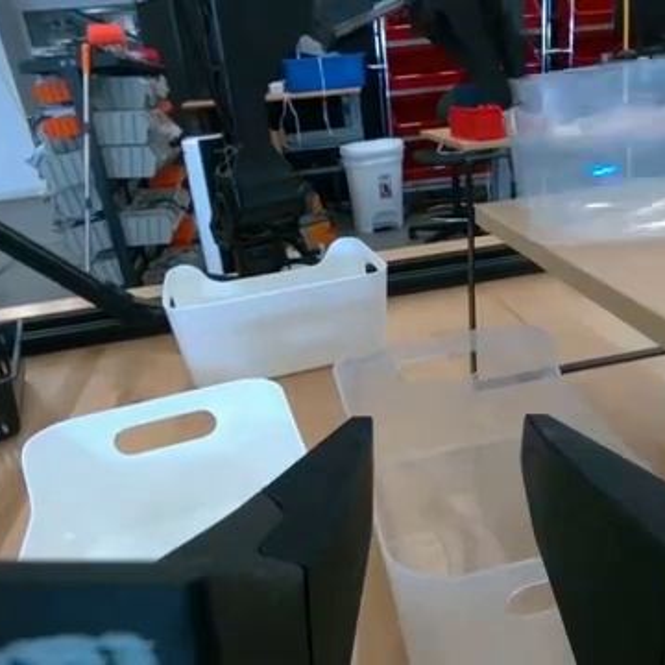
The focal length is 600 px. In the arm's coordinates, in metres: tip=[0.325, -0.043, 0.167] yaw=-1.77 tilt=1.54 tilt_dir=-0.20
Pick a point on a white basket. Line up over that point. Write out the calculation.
White basket: at (278, 324)
Where the gripper would land: below the image
Error right in the image ≈ -0.114 m
Error up in the image ≈ 0.366 m
Image right, in the arm's axes = (cos(yaw), sin(yaw)) = (cos(-1.77), sin(-1.77)) = (-0.198, -0.980)
Image up, in the arm's axes = (-sin(yaw), cos(yaw)) = (0.980, -0.198)
Move = error right × image right + error up × image up = -0.114 × (-0.198, -0.980) + 0.366 × (0.980, -0.198) = (0.381, 0.039) m
Target = tip + move = (0.325, -0.043) + (0.381, 0.039) = (0.706, -0.004) m
Length of the move = √(0.381² + 0.039²) = 0.383 m
Lined up before the move (within 0.02 m)? 0.383 ≥ 0.02, so no
